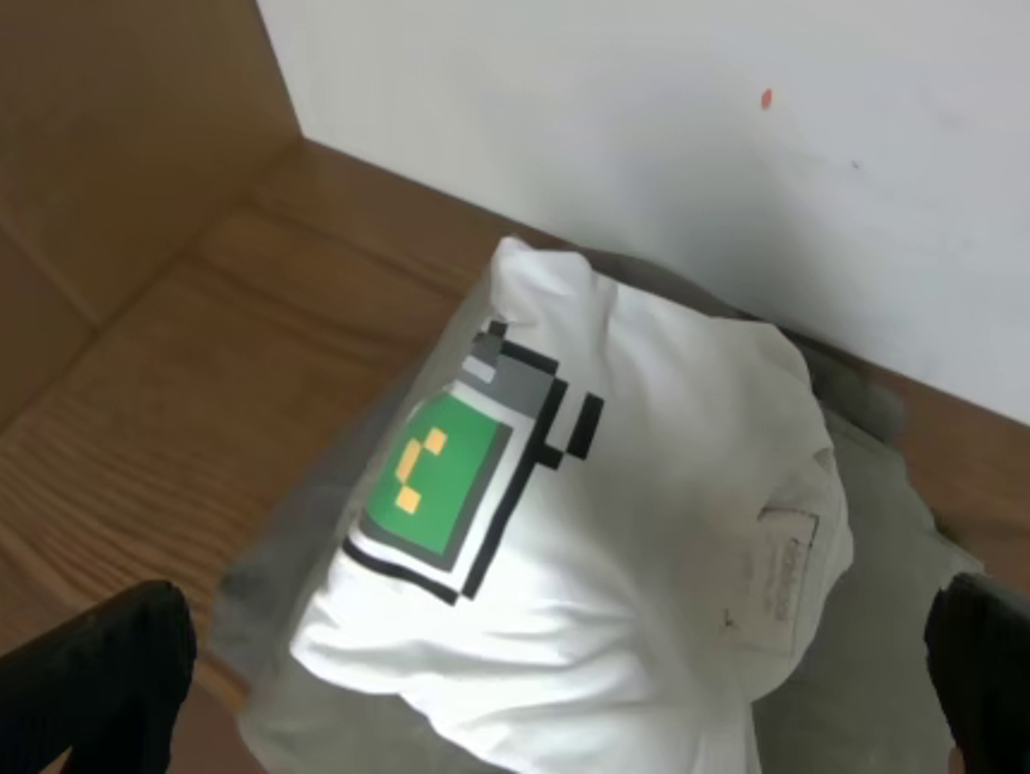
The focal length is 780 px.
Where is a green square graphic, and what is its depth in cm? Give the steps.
Location: (449, 463)
Edges: (404, 541), (466, 406)
Size in pixels = √((466 - 404)² + (541 - 406)²) = 149 px
Real size ≈ 6.0 cm
Distance = focal length · real size / size in pixels = 780 · 6.0 / 149 = 31.4 cm
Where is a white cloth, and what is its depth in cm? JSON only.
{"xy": [635, 626], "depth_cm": 31.1}
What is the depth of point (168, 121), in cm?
49.8
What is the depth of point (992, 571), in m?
0.429
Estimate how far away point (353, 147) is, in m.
0.603
